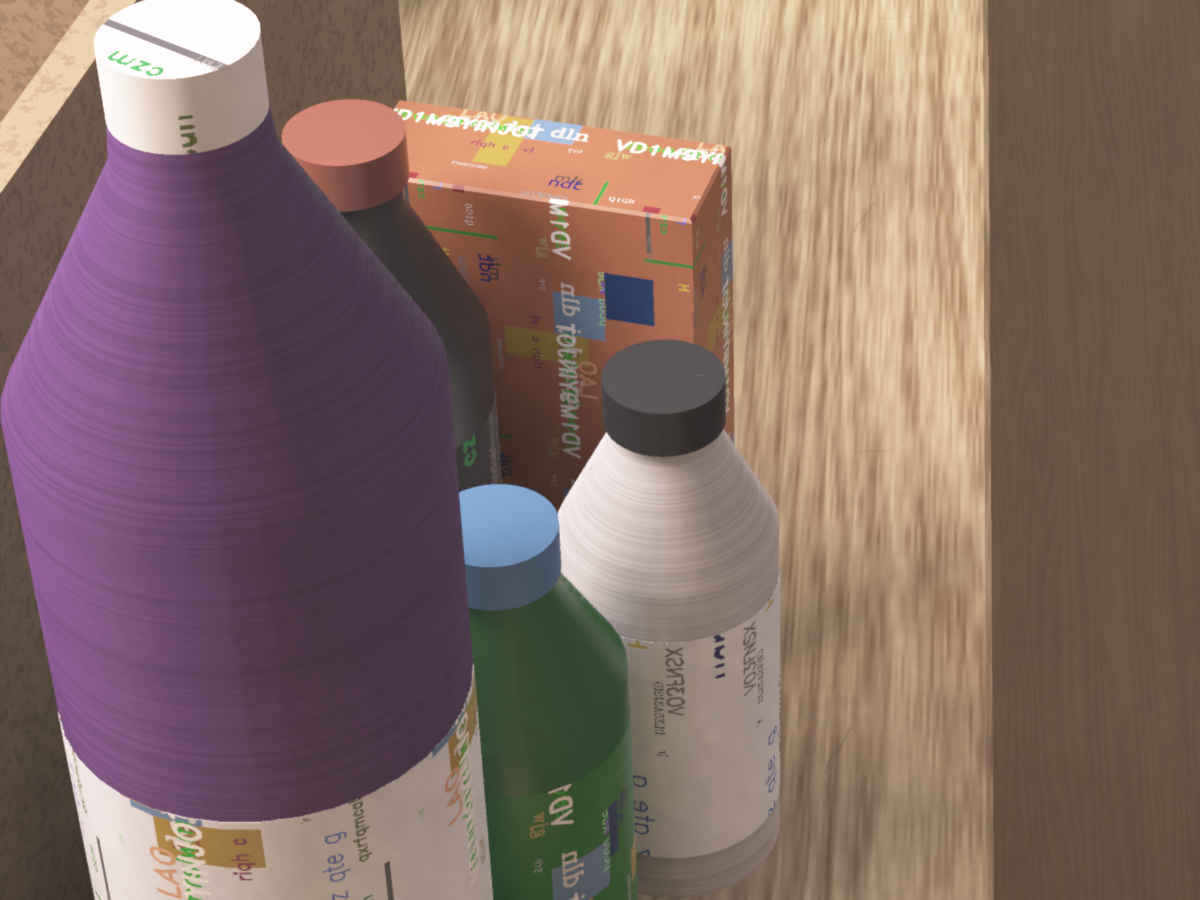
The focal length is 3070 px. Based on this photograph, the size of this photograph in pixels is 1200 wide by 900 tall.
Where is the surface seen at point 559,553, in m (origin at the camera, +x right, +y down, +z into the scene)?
(-0.009, 0.024, 0.708)

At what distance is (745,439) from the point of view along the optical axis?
963mm

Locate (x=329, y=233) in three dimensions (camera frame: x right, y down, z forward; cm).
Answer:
(-5.1, -4.1, 57.7)

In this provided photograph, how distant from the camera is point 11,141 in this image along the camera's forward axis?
0.700 metres

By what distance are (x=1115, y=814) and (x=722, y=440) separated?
1.160 meters

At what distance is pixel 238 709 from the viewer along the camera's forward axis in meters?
0.597

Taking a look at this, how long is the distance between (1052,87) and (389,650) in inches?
77.71

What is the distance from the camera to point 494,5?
3.881ft

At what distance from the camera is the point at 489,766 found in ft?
2.339

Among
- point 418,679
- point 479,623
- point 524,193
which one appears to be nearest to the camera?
point 418,679

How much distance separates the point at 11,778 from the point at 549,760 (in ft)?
0.424

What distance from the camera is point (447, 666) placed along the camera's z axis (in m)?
0.626

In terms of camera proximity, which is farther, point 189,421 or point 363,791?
point 363,791

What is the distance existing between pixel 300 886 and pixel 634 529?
15.1cm

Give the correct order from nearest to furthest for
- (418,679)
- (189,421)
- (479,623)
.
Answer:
(189,421) → (418,679) → (479,623)

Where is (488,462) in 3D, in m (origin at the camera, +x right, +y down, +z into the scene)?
(-0.029, 0.003, 0.788)

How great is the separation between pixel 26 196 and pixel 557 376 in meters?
0.169

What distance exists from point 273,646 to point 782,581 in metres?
0.341

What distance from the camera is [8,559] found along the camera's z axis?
28.03 inches

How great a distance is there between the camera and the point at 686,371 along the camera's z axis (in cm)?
74.0

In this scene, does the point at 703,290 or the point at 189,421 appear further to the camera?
the point at 703,290

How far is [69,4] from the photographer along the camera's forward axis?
3.225 ft
